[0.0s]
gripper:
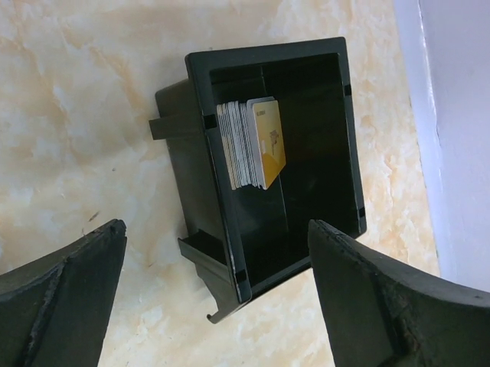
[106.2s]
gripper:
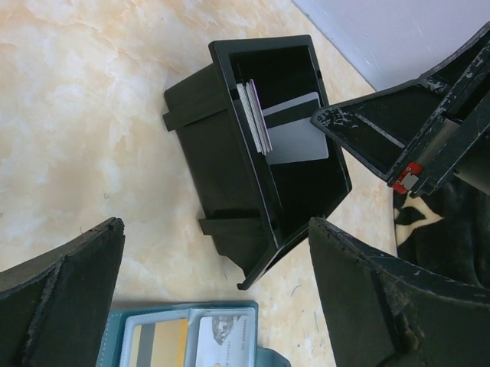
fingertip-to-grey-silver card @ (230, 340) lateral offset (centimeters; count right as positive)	1.2
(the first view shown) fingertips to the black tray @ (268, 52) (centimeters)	10.4
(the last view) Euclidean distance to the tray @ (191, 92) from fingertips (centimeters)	13.0
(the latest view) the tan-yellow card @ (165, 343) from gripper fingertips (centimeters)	12.8
